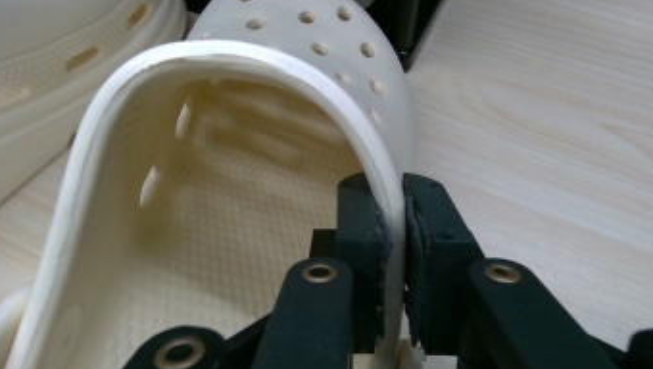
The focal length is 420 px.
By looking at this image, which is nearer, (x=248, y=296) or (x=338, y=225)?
(x=338, y=225)

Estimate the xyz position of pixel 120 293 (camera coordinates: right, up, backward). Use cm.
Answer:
(-7.0, -3.7, -14.7)

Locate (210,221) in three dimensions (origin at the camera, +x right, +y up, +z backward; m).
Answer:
(-0.049, -0.016, -0.180)

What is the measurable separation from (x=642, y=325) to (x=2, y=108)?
28.2 cm

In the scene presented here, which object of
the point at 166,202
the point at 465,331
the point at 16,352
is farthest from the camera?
the point at 166,202

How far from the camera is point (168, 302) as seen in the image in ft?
0.544

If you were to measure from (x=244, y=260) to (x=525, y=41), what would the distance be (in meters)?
0.216

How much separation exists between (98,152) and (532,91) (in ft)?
0.728

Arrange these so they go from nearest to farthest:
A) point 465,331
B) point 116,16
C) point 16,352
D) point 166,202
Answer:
point 465,331
point 16,352
point 166,202
point 116,16

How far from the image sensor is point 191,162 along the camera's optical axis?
180 mm

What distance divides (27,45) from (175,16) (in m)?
0.080

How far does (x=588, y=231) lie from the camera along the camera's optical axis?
0.607ft

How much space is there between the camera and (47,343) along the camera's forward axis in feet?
0.323

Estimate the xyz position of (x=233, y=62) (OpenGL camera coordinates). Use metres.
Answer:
(-0.020, 0.026, -0.091)

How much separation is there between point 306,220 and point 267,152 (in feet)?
0.115

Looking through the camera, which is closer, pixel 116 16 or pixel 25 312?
pixel 25 312

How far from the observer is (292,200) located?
0.626ft

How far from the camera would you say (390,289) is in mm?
88

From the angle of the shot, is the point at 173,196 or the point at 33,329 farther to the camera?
the point at 173,196

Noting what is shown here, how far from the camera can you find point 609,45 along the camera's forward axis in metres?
0.254

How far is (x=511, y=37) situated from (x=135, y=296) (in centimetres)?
25.2

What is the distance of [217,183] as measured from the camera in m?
0.184

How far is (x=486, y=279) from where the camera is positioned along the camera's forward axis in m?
0.066
